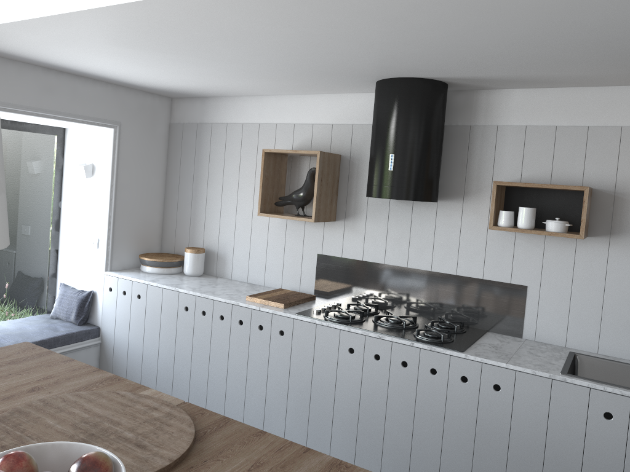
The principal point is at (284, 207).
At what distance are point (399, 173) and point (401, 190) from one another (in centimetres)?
9

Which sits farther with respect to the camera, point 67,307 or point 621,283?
point 67,307

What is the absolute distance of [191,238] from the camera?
4390mm

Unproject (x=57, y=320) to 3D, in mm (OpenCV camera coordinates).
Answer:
(-1721, 867, 4144)

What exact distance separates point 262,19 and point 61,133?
9.17ft

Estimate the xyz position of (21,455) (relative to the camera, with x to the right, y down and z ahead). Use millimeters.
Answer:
(-534, 510, 1112)

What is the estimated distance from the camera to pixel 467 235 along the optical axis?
3.21 metres

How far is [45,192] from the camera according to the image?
4.28 m

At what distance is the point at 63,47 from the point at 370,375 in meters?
2.41

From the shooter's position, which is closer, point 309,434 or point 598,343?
point 598,343

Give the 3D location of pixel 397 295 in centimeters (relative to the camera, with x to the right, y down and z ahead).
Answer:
(72, 56, 345)

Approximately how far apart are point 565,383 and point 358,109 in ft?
6.59

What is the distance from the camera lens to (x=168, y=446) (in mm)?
1512

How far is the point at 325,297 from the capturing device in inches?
147

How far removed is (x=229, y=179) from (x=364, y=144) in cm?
114

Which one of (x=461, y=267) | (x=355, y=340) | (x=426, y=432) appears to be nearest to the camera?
(x=426, y=432)

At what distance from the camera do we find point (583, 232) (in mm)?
2676

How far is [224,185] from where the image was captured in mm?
4202

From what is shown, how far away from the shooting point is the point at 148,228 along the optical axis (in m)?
4.43

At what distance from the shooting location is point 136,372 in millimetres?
3910

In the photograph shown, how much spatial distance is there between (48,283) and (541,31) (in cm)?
391

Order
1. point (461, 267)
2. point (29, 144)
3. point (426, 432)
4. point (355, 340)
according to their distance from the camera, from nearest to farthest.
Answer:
1. point (426, 432)
2. point (355, 340)
3. point (461, 267)
4. point (29, 144)

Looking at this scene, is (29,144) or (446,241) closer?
(446,241)
